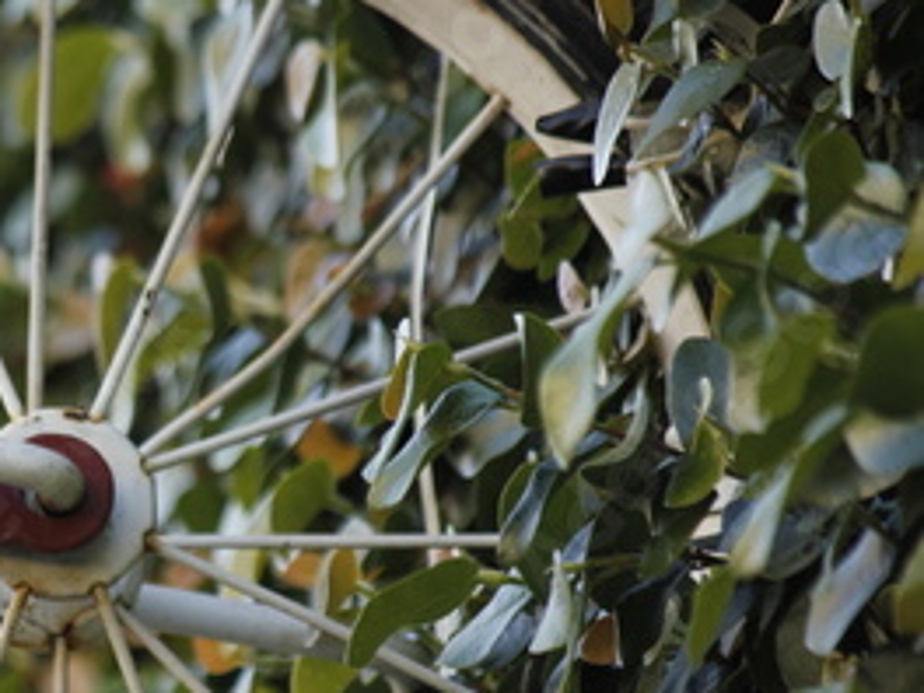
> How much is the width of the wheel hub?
0.055 metres or so.
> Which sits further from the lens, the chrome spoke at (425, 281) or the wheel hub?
The chrome spoke sits farther back.
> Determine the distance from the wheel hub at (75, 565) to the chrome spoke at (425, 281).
Around 0.206 metres.
